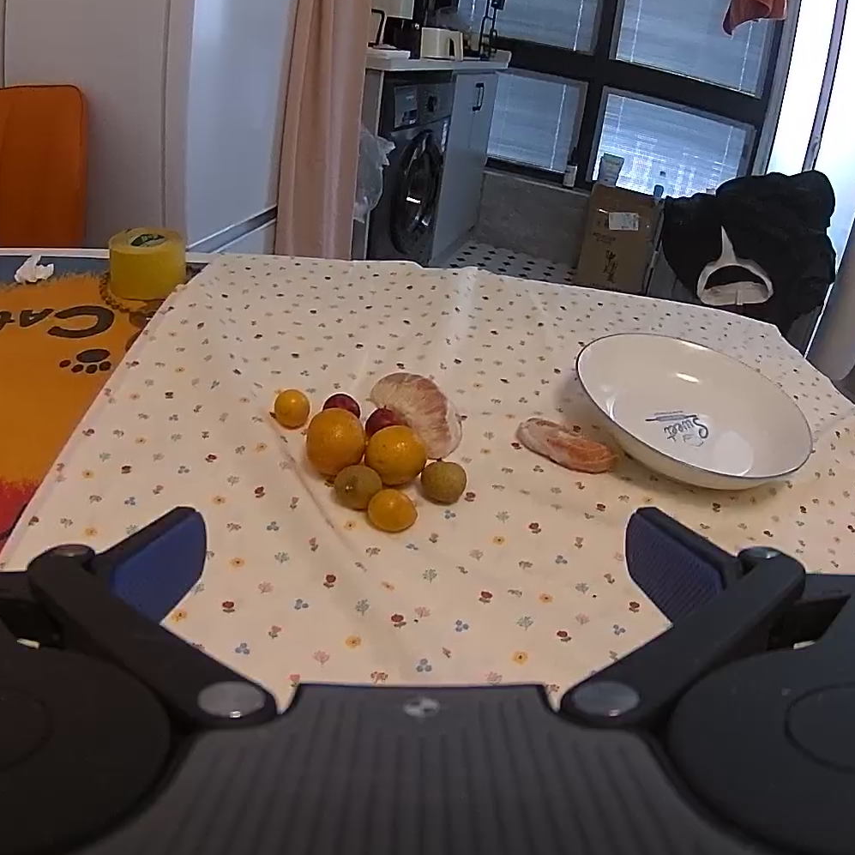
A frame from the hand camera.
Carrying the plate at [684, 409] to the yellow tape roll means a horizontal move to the left in the frame.
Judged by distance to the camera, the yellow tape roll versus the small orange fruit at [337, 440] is farther.
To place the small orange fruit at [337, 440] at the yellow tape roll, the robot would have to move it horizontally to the left in the image.
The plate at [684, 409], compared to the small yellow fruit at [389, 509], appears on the right side in the image.
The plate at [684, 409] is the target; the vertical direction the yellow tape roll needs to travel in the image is down.
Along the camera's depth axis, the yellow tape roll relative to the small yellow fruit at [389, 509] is farther.
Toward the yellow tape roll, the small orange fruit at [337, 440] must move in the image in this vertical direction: up.
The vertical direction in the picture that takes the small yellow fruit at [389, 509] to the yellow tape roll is up.
